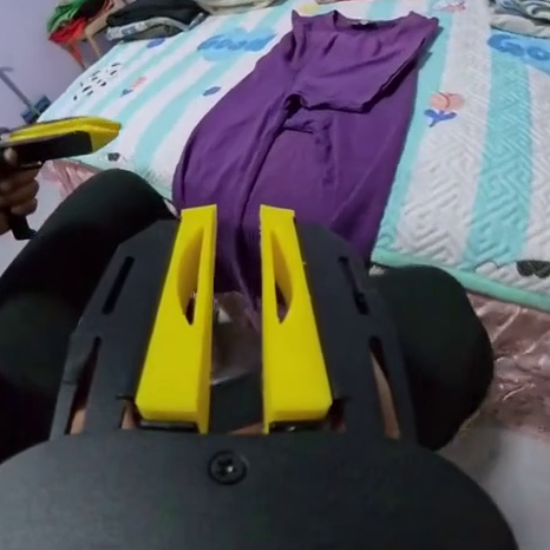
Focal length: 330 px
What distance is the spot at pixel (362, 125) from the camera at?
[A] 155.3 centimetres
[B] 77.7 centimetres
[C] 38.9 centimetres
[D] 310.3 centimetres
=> C
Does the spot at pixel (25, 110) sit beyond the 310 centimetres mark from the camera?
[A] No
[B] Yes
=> A
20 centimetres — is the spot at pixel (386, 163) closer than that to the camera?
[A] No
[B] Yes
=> A
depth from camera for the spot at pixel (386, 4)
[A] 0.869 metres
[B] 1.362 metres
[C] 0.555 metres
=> C
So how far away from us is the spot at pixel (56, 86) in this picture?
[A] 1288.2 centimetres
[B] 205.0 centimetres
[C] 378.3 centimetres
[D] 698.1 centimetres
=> B
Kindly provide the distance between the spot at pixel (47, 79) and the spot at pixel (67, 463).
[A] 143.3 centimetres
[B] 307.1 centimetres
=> B
